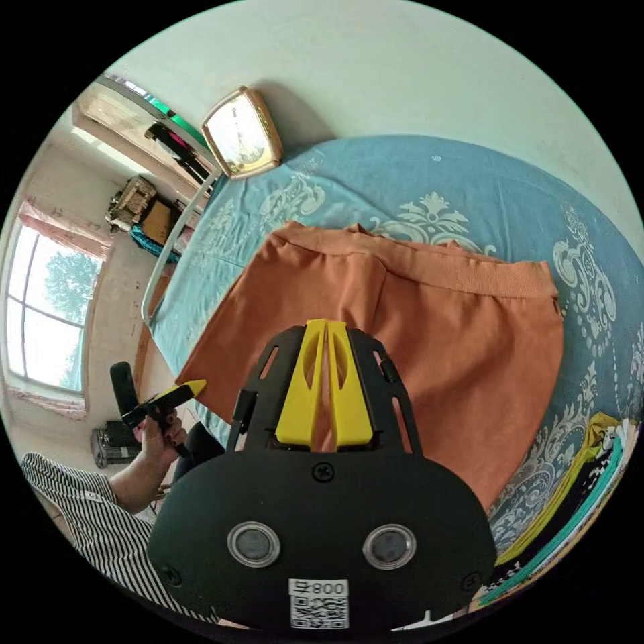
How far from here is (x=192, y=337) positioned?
537 millimetres

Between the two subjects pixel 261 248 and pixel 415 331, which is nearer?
pixel 415 331

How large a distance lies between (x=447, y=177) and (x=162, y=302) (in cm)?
121.7

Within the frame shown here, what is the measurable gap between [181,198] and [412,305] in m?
2.314

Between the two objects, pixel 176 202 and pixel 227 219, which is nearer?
pixel 227 219

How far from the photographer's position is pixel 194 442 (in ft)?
1.275

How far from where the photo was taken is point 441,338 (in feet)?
0.760

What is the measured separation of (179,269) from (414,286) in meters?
0.986

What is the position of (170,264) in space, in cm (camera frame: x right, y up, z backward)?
(-199.8, 82.2, -193.6)

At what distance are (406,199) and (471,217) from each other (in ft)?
0.462

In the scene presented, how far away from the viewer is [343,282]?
31.4cm

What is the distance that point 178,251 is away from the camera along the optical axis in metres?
1.775

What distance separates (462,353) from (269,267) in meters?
0.381

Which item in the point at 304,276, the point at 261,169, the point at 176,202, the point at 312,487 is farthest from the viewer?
the point at 176,202

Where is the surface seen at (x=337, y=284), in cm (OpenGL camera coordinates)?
(2.7, 7.5, -32.3)

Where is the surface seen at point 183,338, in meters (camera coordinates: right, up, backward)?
(-0.497, -0.041, -0.569)

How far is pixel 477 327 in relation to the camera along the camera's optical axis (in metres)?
0.209

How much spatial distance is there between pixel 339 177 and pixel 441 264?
372 millimetres

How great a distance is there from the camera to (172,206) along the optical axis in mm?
1465

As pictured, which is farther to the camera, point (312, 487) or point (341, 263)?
point (341, 263)

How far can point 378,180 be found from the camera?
14.16 inches

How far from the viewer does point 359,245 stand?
300 mm

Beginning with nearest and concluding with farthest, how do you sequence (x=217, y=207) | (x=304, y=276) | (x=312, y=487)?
1. (x=312, y=487)
2. (x=304, y=276)
3. (x=217, y=207)
